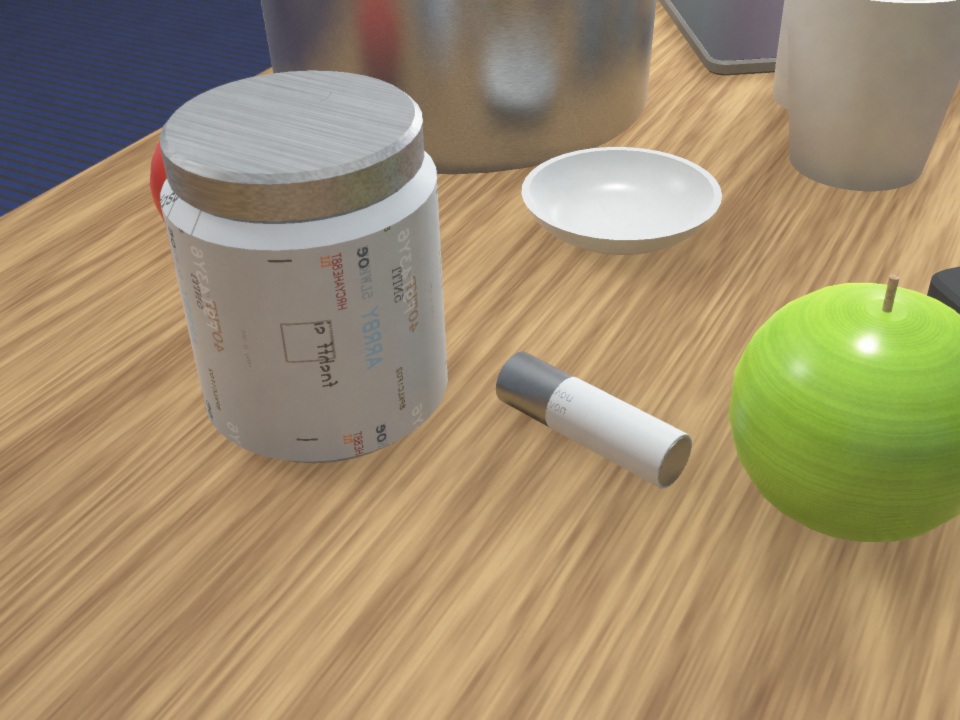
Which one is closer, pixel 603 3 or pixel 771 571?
pixel 771 571

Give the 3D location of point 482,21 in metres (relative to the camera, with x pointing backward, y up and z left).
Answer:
(-0.467, 0.143, -0.001)

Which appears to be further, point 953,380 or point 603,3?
point 603,3

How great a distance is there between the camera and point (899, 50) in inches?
17.28

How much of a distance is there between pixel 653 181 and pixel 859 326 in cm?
20.6

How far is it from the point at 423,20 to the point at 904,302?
255 mm

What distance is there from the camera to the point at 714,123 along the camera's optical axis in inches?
21.55

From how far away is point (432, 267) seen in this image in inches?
13.13

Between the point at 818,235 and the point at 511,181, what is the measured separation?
0.137 meters

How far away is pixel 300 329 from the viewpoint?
313 mm

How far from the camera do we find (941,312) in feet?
0.960

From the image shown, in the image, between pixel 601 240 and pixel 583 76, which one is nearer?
pixel 601 240

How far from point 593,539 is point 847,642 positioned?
0.074m

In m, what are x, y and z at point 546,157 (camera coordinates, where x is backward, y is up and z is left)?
(-0.515, 0.094, -0.031)

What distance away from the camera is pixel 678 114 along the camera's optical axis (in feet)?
1.827

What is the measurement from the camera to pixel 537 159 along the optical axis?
513 millimetres

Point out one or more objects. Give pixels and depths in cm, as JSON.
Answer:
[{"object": "jar", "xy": [308, 261], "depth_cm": 30.0}]

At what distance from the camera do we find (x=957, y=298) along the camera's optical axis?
1.299ft
